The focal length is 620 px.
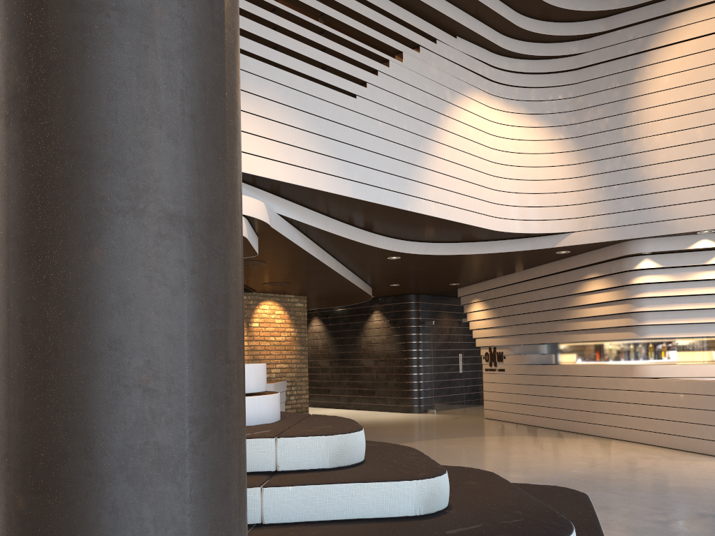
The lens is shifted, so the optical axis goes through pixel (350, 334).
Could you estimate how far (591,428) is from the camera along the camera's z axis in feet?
30.9

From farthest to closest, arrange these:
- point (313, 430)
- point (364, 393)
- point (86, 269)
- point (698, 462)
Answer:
point (364, 393) > point (698, 462) > point (313, 430) > point (86, 269)

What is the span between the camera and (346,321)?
1532cm

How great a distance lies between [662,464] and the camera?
6914mm

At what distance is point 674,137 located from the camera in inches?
297

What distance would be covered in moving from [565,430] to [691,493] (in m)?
4.59

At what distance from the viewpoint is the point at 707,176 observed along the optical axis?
734 centimetres

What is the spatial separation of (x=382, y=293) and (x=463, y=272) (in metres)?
3.39

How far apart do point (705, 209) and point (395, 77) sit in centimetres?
402

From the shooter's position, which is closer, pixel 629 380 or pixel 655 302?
pixel 655 302

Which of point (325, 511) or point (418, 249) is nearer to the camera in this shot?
point (325, 511)

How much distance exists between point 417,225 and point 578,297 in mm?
3259

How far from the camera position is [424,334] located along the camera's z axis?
46.0 ft

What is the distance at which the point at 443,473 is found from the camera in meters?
2.87

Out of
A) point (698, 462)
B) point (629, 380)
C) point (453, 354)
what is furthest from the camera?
point (453, 354)

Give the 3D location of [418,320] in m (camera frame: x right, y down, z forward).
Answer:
(1.54, -0.31, 13.93)

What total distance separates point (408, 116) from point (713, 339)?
5225 millimetres

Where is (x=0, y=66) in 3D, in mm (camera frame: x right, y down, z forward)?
(-504, -386, 887)

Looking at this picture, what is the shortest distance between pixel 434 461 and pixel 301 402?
9027 millimetres

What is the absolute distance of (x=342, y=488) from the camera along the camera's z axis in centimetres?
270

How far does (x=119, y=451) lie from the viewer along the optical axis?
820mm

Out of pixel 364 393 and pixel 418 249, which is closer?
pixel 418 249

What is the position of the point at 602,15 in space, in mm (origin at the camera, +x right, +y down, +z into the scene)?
(3228, -4088, 7889)
